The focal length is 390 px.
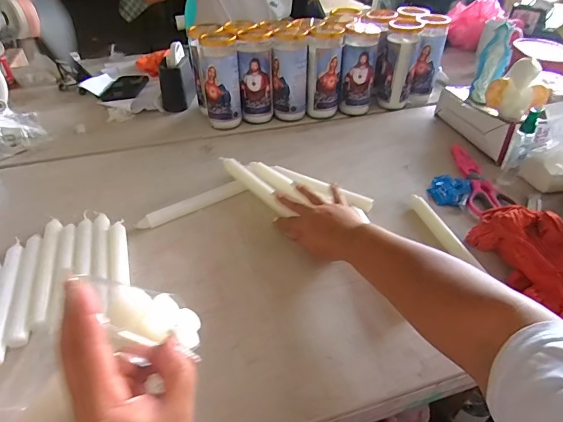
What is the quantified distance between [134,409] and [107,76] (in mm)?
1081

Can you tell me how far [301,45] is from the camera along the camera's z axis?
82.6cm

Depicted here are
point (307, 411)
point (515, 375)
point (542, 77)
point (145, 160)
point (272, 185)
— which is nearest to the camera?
point (515, 375)

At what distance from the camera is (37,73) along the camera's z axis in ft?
3.629

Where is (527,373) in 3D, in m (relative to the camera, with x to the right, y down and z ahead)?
(0.167, 0.110, 0.265)

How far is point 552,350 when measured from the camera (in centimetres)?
26.9

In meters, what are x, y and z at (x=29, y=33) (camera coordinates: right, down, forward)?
(-0.483, -0.340, 0.750)

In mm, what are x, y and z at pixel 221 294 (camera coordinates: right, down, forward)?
(-78, 109, 513)

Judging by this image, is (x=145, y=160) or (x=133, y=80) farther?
(x=133, y=80)

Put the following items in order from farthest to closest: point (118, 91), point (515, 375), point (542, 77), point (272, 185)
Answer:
point (118, 91)
point (542, 77)
point (272, 185)
point (515, 375)

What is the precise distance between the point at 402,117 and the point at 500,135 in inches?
11.13

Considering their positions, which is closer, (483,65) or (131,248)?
(131,248)

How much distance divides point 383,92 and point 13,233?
81.0 cm

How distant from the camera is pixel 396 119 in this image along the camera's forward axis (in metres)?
0.965

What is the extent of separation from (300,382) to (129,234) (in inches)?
12.99

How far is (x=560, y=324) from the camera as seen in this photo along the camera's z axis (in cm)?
28.8

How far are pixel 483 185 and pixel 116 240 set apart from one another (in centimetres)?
60.8

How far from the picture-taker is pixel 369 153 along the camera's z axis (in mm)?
801

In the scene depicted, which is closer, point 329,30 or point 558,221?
point 558,221

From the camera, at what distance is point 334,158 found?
0.796 meters

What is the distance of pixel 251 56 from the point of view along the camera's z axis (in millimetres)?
820

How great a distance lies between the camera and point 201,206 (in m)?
0.627

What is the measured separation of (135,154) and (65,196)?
0.176m
